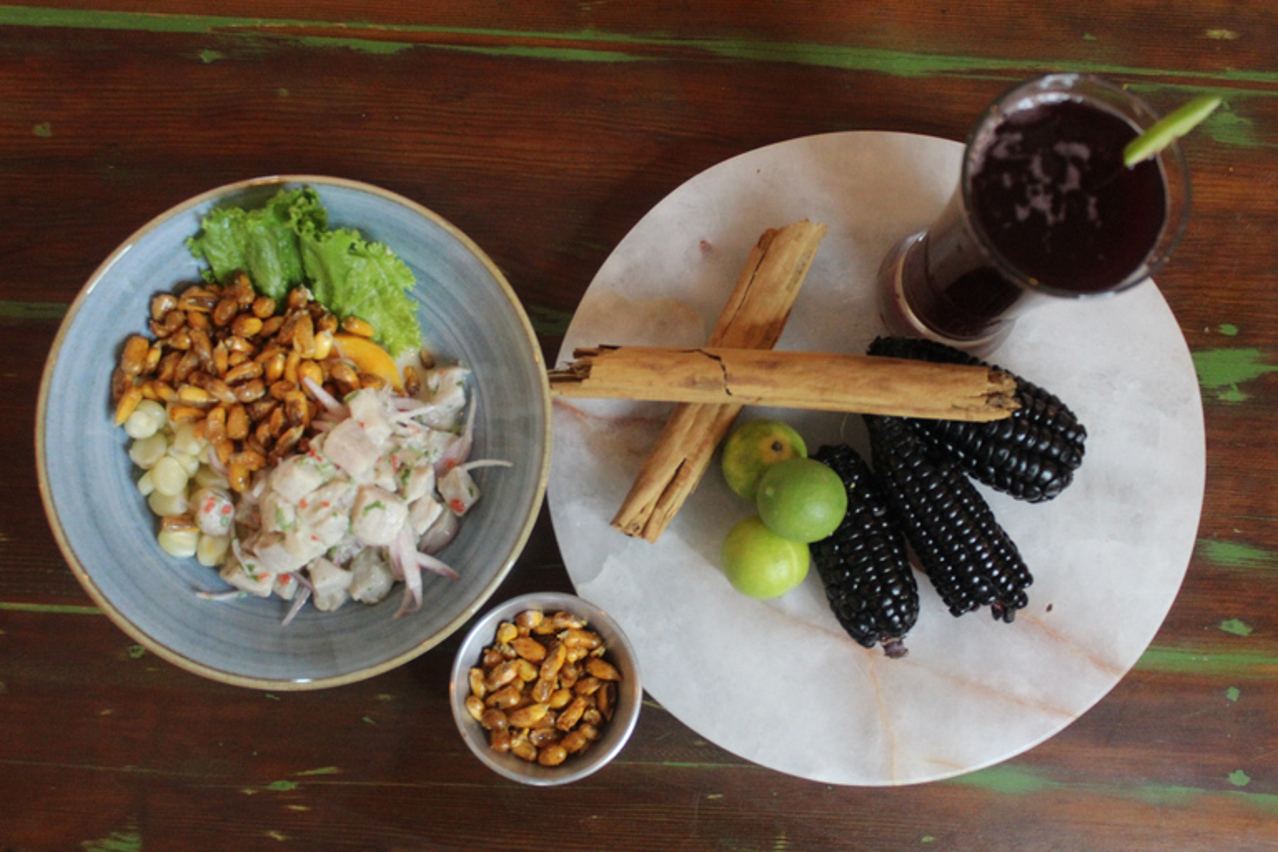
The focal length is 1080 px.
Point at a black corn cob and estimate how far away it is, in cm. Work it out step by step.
Position in the image: (1004, 441)
Edge pixels: (874, 341), (1072, 480)
Span in the image = sqrt((1072 - 874)^2 + (480 - 341)^2) = 242 px
Real span: about 11.5 cm
Distance from the camera = focal length * real span / span in the image = 1080 * 11.5 / 242 = 51.3 cm
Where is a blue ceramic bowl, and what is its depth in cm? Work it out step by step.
Position in the image: (170, 581)
Edge pixels: (60, 541), (539, 356)
Span in the image = sqrt((539 - 60)^2 + (541 - 356)^2) = 513 px
Real span: about 23.1 cm
Distance from the camera = focal length * real span / span in the image = 1080 * 23.1 / 513 = 48.6 cm
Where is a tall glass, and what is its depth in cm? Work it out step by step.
Position in the image: (1039, 213)
Edge pixels: (889, 330), (1155, 120)
Span in the image = sqrt((1155 - 889)^2 + (330 - 120)^2) = 339 px
Real span: about 14.7 cm
Distance from the camera = focal length * real span / span in the image = 1080 * 14.7 / 339 = 46.8 cm
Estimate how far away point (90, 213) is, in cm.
57.1
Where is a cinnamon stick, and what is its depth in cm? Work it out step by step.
Position in the image: (789, 380)
Edge pixels: (556, 370), (1015, 393)
Span in the image = sqrt((1015 - 556)^2 + (393 - 370)^2) = 460 px
Real span: about 21.4 cm
Distance from the camera = focal length * real span / span in the image = 1080 * 21.4 / 460 = 50.2 cm
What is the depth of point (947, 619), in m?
0.539
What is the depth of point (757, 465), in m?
0.516
